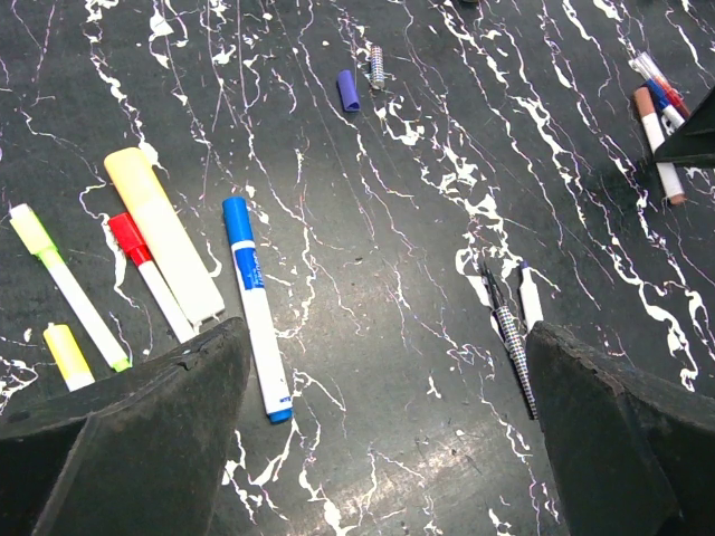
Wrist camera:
| fingertips to the black-and-white checked pen at (503,315) (centimetres) | 22.2 |
| the white marker at (269,369) from gripper fingertips (centimetres) | 16.3 |
